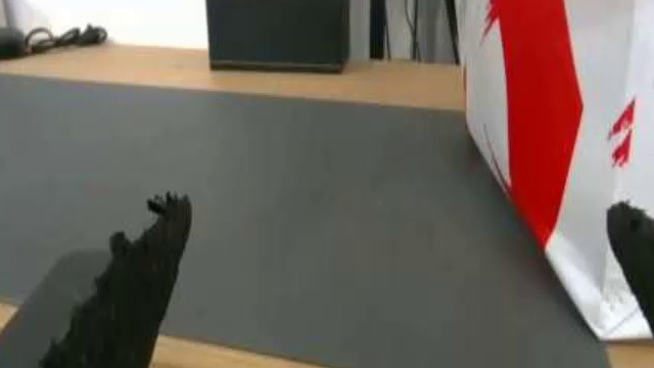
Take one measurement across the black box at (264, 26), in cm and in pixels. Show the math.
Real size ≈ 20.5 cm
Opposite edges: (207, 26), (347, 26)
Size in pixels = 347 - 207 = 140 px
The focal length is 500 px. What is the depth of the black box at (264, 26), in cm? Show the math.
Depth = focal length * real size / size in pixels = 500 * 20.5 / 140 = 73.2 cm
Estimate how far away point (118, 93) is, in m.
0.628
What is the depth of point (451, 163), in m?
0.450
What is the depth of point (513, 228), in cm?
35.0
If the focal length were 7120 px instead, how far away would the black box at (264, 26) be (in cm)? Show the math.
Depth = focal length * real size / size in pixels = 7120 * 20.5 / 140 = 1042.6 cm
